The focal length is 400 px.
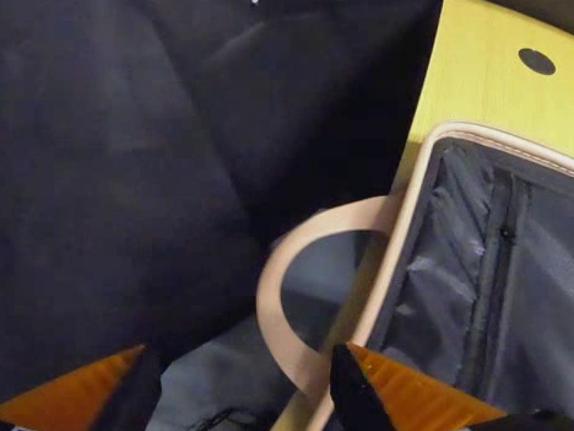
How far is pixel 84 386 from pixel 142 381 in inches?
0.89

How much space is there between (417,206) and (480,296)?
0.258 feet

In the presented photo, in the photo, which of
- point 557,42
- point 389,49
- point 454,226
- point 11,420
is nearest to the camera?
point 11,420

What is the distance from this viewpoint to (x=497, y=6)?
0.451 m

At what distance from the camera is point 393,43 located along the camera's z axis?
55.0cm

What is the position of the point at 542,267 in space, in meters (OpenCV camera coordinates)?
(0.175, 0.045, 0.228)

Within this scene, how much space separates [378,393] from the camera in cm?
10.9

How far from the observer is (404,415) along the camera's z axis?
94 millimetres

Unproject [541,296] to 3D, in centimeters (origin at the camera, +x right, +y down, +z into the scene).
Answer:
(17.1, 6.6, 22.1)

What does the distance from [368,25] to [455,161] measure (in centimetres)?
38.3

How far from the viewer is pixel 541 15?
0.406 meters

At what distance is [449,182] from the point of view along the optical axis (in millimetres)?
244

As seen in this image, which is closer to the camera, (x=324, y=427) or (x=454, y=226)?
(x=324, y=427)

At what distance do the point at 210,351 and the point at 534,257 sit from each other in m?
0.863

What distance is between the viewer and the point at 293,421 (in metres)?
0.227

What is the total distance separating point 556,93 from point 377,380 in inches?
18.75

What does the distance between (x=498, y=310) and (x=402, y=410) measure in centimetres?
15.9

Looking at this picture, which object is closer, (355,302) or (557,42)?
(355,302)

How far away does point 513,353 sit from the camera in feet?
0.679

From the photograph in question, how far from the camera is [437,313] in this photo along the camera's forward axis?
213mm

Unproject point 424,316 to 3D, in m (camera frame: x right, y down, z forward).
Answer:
(0.079, 0.066, 0.211)

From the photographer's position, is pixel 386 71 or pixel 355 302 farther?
pixel 386 71

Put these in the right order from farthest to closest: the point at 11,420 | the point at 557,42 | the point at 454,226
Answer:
the point at 557,42
the point at 454,226
the point at 11,420
